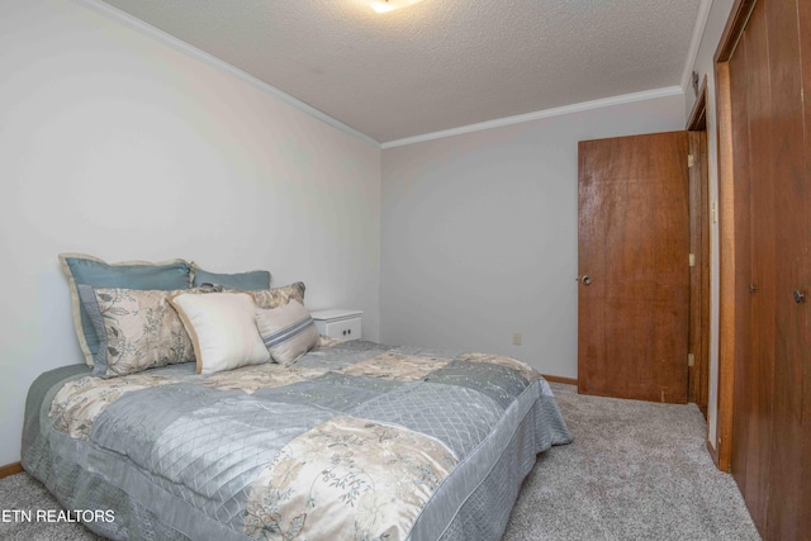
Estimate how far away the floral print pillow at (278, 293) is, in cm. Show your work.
Endpoints: (251, 297), (305, 286)
True size ~ 33.9 cm
Size in pixels = sqrt((305 - 251)**2 + (297 - 286)**2) = 55 px
Focal length ~ 390 px
Distance = focal length * true size / size in pixels = 390 * 33.9 / 55 = 240.4 cm
